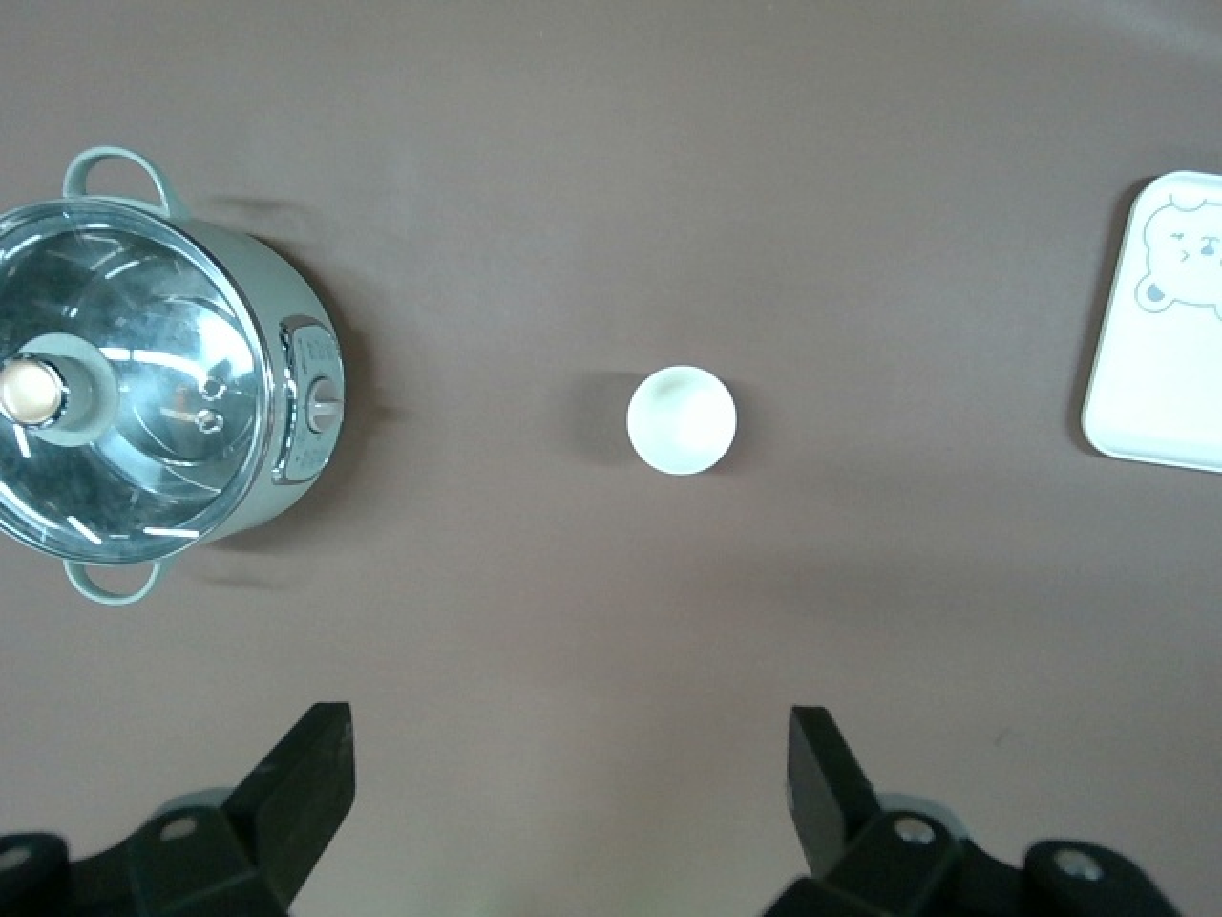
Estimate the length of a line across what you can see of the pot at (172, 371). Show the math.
Physical span ≈ 24.9 cm
Edges: (171, 190), (171, 560)
Span in the image = 560 − 190 = 370 px
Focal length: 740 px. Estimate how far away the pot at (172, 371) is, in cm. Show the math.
Depth = focal length × physical span ÷ span in the image = 740 × 24.9 ÷ 370 = 49.8 cm
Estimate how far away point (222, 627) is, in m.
0.650
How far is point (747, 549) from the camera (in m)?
0.621
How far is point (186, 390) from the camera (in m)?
0.536
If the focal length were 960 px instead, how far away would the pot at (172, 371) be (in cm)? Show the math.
Depth = focal length × physical span ÷ span in the image = 960 × 24.9 ÷ 370 = 64.6 cm
